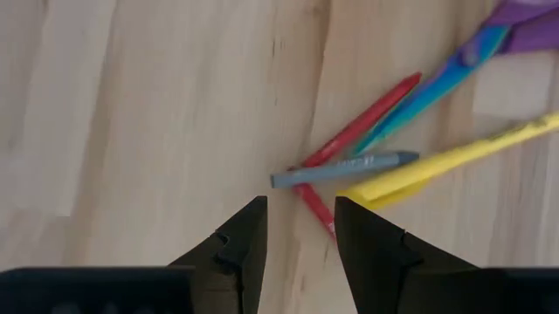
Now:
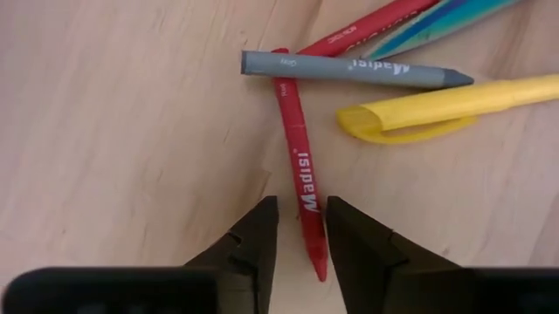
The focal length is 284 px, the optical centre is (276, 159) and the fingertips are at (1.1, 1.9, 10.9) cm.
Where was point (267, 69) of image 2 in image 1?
[287, 182]
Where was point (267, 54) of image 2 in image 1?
[285, 173]
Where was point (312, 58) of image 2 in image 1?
[312, 169]
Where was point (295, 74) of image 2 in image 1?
[305, 181]
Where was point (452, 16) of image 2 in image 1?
[396, 122]
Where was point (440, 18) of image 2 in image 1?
[388, 124]
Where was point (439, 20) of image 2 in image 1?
[388, 125]
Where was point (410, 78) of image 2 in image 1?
[378, 164]
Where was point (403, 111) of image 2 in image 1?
[377, 187]
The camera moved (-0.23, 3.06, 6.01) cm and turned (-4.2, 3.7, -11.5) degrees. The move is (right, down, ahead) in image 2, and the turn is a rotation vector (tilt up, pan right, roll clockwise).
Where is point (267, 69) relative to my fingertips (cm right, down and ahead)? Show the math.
In image 1: (287, 182)
Lens distortion: small
Corrected for the turn = (287, 182) rotated by (4.2, -3.7, 11.5) degrees = (266, 161)
Disparity in y = 161 − 69 = 92 px
Pixels from centre = 161 − 159 = 2 px
Depth = (focal length × move down − pixels from centre × move ahead) / disparity = (284 × 3.06 − 2 × 6.01) / 92 = (869.04 − 12.02) / 92 = 857.02 / 92 = 9.3 cm
Right of the camera = (x − centre x) × depth / focal length = (267 − 276) × 9.3 / 284 = -0.3 cm
Down from the camera = (y − centre y) × depth / focal length = (69 − 159) × 9.3 / 284 = -2.9 cm
From the fingertips = (right, down, depth) − fingertips = (-0.3, -2.9, 9.3) − (1.1, 1.9, 10.9) = (-1.4, -4.8, -1.6) cm
Is that point where the fingertips would close? no
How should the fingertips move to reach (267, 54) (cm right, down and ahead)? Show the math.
In image 1: (285, 173)
Lens distortion: small
Corrected for the turn = (285, 173) rotated by (4.2, -3.7, 11.5) degrees = (266, 152)
Disparity in y = 152 − 54 = 98 px
Pixels from centre = 152 − 159 = -7 px
Depth = (focal length × move down − pixels from centre × move ahead) / disparity = (284 × 3.06 − (-7) × 6.01) / 98 = (869.04 − (-42.07)) / 98 = 911.11 / 98 = 9.3 cm
Right of the camera = (x − centre x) × depth / focal length = (267 − 276) × 9.3 / 284 = -0.3 cm
Down from the camera = (y − centre y) × depth / focal length = (54 − 159) × 9.3 / 284 = -3.4 cm
From the fingertips = (right, down, depth) − fingertips = (-0.3, -3.4, 9.3) − (1.1, 1.9, 10.9) = (-1.4, -5.3, -1.6) cm
Is that point where the fingertips would close? no
